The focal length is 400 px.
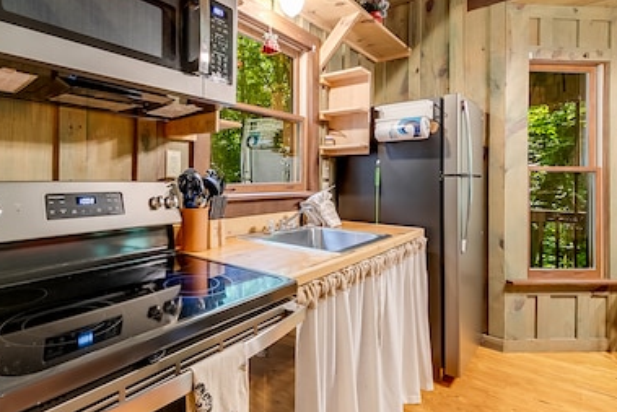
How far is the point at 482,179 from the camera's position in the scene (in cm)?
314

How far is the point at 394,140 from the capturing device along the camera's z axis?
259 centimetres

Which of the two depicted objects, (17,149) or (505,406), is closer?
(17,149)

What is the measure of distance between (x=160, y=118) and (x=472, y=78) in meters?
2.55

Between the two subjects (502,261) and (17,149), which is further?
(502,261)

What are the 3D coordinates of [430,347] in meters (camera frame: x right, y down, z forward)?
(0.66, 0.80, 2.54)

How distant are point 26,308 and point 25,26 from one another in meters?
0.63

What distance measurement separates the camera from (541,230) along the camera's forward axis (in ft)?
10.9

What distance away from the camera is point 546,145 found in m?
3.28

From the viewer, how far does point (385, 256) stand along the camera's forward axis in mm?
1892

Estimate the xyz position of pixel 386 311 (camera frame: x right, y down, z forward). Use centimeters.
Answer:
(31, 45, 189)

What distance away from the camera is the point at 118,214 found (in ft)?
3.92

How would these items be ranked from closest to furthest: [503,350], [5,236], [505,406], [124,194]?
[5,236] → [124,194] → [505,406] → [503,350]

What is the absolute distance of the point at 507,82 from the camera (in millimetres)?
3087

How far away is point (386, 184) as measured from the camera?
8.87ft

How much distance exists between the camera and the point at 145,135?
1.40 meters

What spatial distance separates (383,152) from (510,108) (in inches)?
42.3

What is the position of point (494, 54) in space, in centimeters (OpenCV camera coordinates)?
(129, -111, 309)

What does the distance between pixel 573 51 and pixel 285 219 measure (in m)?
2.43

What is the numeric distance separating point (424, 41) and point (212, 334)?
3095mm

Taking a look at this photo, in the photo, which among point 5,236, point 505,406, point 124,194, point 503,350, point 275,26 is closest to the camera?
point 5,236

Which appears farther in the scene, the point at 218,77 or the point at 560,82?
the point at 560,82

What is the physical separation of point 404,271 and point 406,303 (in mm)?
190
